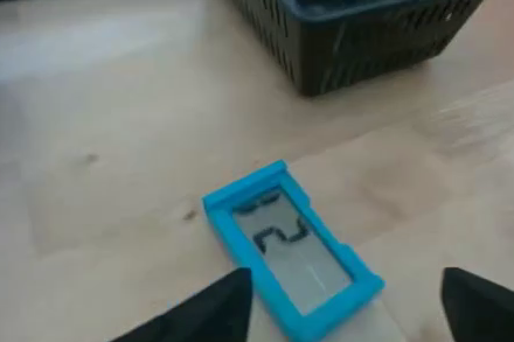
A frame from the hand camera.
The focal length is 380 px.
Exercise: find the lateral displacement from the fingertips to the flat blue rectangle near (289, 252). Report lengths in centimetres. Left 1.7cm.
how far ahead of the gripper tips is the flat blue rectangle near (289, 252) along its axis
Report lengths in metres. 0.021m.
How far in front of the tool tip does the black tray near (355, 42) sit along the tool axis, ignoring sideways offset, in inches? 2.9in.
